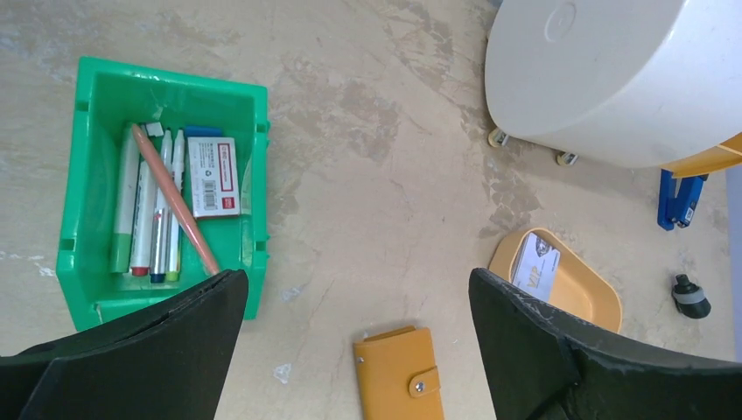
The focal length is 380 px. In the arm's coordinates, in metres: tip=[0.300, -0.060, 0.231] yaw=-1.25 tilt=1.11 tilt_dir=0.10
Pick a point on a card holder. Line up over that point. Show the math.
Card holder: pixel (395, 358)
Going straight down, the gripper lands at: (267, 291)
Gap right in the image ≈ 0.122 m
Gap up in the image ≈ -0.062 m
Image right, in the arm's axes = (cos(yaw), sin(yaw)) = (cos(-1.25), sin(-1.25)) = (0.315, -0.949)
Image up, in the arm's axes = (-sin(yaw), cos(yaw)) = (0.949, 0.315)
Move = gap right · image right + gap up · image up = 0.122 · (0.315, -0.949) + (-0.062) · (0.949, 0.315) = (-0.020, -0.135) m
New position = tip + move = (0.300, -0.060) + (-0.020, -0.135) = (0.280, -0.195) m
Length of the move = √((-0.020)² + (-0.135)²) = 0.136 m
Lined up to begin with (within 0.02 m)? 0.136 ≥ 0.02, so no
